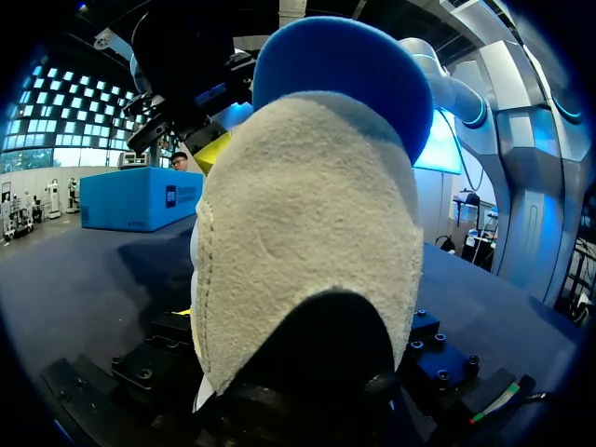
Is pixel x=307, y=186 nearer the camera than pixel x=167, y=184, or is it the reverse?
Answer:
pixel x=307, y=186
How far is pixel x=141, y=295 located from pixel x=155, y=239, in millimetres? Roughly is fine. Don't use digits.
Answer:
two hundred six millimetres
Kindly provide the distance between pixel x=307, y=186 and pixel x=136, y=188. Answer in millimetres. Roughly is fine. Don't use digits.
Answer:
four hundred thirty-six millimetres
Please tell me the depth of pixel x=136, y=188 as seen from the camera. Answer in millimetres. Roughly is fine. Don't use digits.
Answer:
three hundred eleven millimetres
